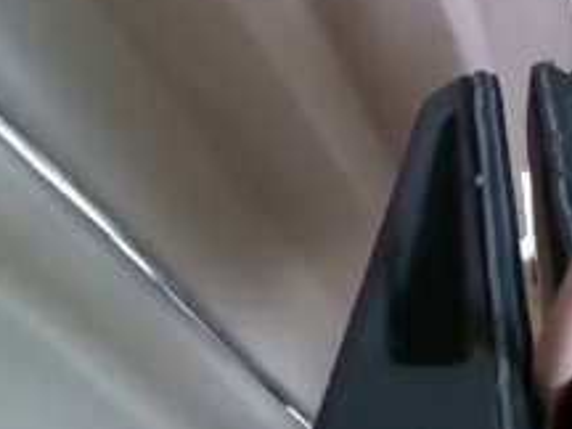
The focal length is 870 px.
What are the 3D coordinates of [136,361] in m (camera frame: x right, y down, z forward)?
(-0.146, 0.146, 0.935)

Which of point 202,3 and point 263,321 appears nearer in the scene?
point 202,3

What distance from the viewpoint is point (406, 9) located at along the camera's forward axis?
2.756 feet

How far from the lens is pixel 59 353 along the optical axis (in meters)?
0.873

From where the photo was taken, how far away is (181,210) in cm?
85.7

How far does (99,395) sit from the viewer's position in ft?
3.060

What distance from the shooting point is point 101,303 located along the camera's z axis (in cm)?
86.8

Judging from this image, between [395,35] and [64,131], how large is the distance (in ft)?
1.074

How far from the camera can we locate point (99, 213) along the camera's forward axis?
80.7cm

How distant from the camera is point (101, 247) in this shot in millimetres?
831

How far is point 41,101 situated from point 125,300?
0.239 m

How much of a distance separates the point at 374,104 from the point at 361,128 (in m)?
0.030

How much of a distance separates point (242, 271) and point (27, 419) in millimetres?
242

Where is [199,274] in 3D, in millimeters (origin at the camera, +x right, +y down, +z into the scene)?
(-83, 57, 915)

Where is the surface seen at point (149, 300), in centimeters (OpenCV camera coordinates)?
(-12.9, 8.1, 89.7)

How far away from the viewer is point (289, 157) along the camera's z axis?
0.887 metres

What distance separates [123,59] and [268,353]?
44.0 cm

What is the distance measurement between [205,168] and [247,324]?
0.228 metres

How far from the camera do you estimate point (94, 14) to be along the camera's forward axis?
0.701 m
